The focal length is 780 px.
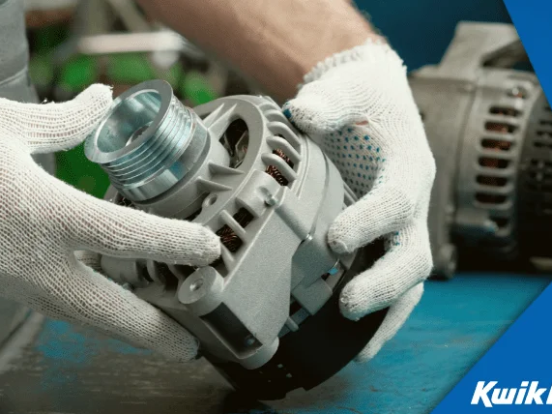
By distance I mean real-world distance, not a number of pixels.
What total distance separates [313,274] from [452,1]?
114 cm

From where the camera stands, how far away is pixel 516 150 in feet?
4.84

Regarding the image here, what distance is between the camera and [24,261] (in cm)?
72

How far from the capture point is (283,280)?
768 millimetres

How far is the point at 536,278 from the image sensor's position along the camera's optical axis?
4.74 feet

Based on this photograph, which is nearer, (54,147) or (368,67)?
(54,147)

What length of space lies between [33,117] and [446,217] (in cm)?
97

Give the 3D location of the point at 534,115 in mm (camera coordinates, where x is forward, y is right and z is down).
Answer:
(1485, 488, -173)

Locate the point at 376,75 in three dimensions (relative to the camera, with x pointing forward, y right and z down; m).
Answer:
(1.02, 0.13, -0.17)

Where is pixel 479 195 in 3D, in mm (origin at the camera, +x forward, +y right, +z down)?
(1511, 393, -21)

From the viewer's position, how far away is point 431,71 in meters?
1.60

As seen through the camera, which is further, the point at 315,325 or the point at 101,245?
the point at 315,325

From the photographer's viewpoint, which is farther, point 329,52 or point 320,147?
point 329,52

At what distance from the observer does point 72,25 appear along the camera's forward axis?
8.91ft

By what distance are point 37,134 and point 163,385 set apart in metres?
0.38

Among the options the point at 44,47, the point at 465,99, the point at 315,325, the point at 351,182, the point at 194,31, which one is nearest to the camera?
the point at 315,325

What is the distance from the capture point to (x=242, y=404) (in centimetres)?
92

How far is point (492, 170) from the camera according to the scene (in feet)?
4.87

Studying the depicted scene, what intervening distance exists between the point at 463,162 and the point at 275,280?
2.74ft

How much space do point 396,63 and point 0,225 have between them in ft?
2.04

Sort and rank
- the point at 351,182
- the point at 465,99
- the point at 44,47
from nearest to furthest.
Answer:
the point at 351,182
the point at 465,99
the point at 44,47

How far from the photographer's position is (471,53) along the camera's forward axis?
1607 millimetres

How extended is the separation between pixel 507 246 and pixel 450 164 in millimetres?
192
